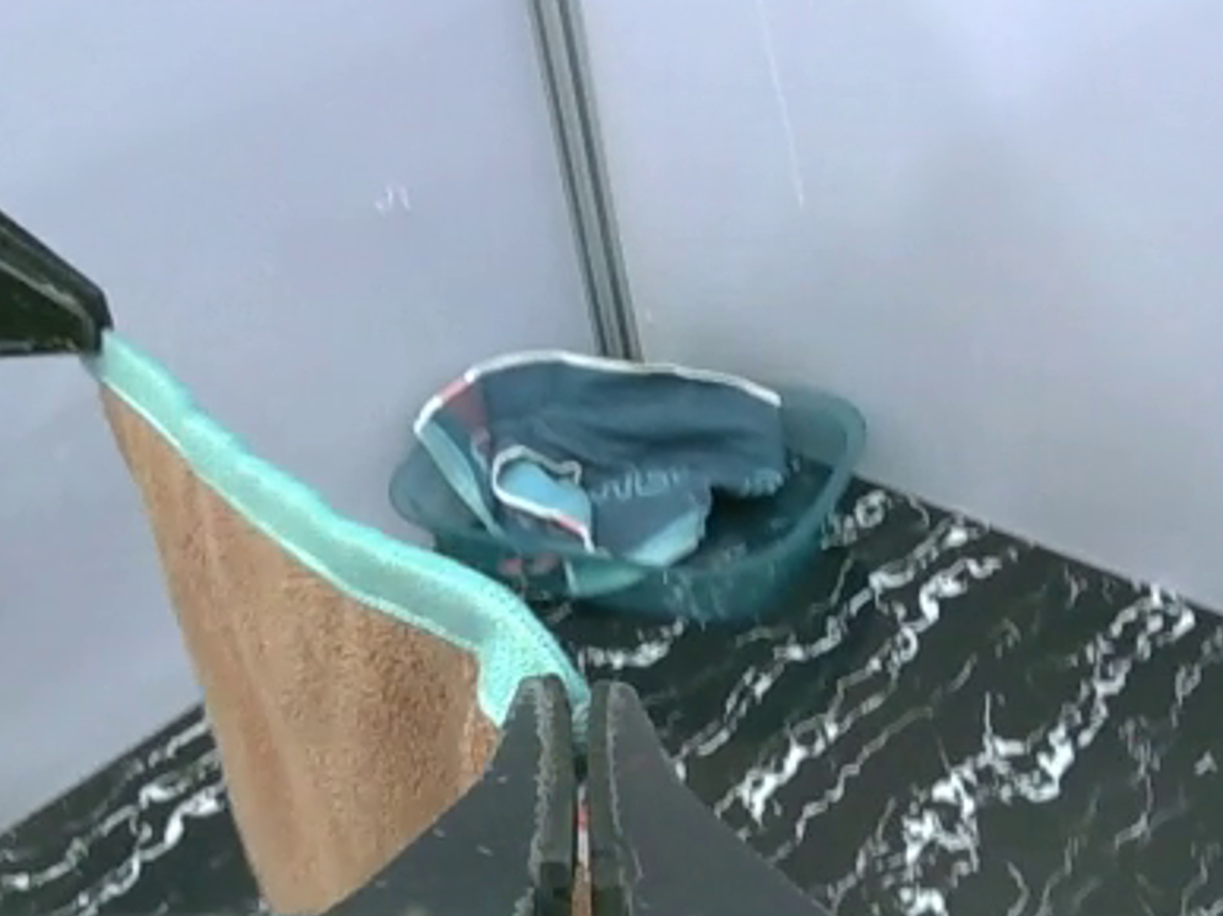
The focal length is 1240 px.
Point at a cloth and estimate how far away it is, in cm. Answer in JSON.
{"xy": [608, 456], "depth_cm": 105.0}
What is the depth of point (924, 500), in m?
0.990
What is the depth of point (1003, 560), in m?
0.917
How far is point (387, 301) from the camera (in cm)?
99.8
